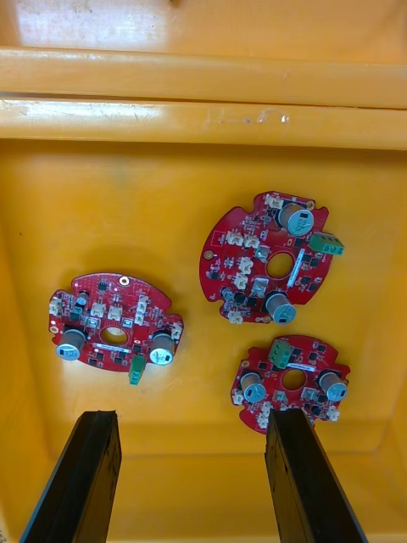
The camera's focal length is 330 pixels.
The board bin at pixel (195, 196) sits 20.7 centimetres from the camera.
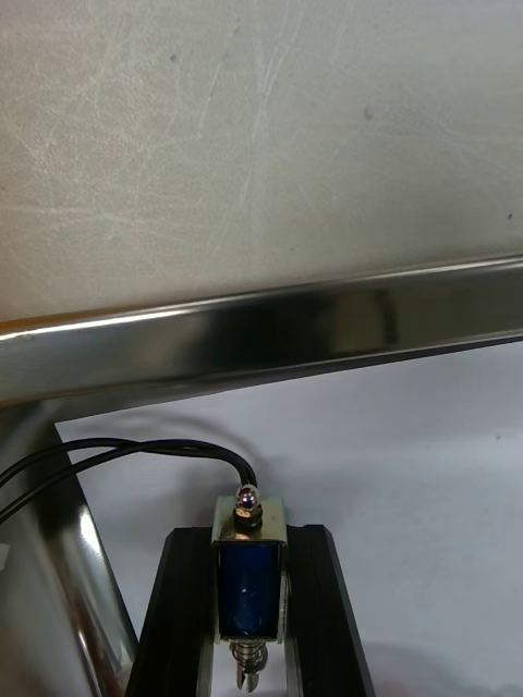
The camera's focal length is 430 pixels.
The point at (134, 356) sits 6.6 centimetres from the camera.
